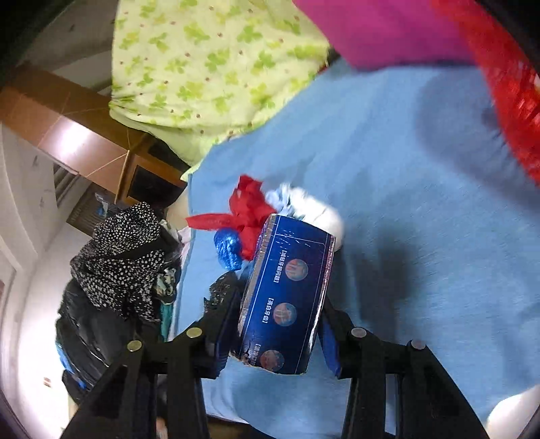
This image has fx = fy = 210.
distance camera the dark blue carton at (286, 288)
=> 9.7 cm.
What width must the gripper clear to close on the dark blue carton at (286, 288)?
=> 3.9 cm.
